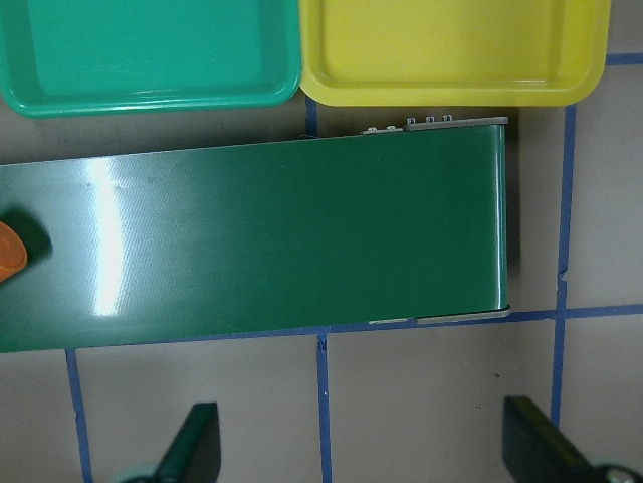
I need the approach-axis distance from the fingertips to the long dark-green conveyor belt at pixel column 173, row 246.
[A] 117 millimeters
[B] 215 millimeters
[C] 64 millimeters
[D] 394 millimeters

[B]

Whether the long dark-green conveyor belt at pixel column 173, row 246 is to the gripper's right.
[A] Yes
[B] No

[B]

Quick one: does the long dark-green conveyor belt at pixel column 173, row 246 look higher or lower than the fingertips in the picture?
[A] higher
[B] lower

[A]

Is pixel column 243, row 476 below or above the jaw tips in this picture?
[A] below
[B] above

[A]

